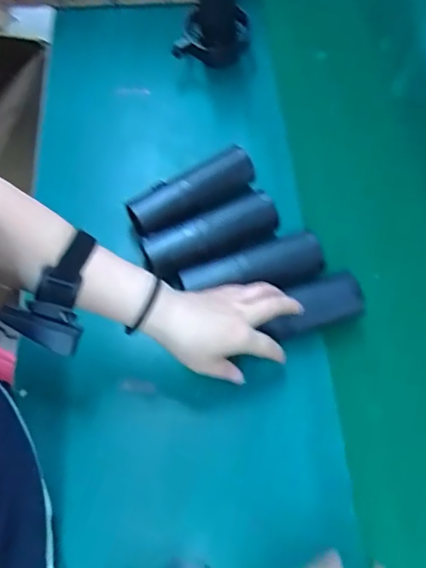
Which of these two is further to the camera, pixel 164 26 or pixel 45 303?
pixel 164 26

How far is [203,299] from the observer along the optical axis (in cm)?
49.2

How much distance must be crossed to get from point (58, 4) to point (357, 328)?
0.93m

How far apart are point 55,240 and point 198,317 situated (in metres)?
0.14

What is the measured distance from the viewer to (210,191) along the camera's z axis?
630mm

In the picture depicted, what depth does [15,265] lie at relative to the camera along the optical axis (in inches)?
16.37

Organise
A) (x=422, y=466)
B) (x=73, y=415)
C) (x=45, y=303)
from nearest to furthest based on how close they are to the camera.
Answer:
(x=45, y=303) → (x=73, y=415) → (x=422, y=466)

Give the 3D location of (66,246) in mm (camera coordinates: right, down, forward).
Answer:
(-125, -33, 430)

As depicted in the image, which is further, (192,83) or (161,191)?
(192,83)

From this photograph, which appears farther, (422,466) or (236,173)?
(422,466)

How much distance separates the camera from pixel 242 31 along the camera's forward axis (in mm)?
726

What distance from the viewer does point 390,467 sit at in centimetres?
121.7

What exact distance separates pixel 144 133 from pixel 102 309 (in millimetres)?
327

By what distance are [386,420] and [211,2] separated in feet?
3.27

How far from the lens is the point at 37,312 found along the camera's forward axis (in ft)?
1.45

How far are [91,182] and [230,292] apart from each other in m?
0.28

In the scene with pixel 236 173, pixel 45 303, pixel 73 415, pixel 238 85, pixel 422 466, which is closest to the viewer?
pixel 45 303

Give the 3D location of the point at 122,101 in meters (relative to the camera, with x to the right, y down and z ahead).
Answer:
(-0.136, -0.275, 0.745)

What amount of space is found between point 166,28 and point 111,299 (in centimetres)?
58.3

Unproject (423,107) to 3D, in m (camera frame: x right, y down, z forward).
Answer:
(0.584, -0.490, 1.406)

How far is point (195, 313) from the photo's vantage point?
1.551 feet

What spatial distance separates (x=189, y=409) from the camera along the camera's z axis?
0.57m

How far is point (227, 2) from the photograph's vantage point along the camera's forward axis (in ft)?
2.19
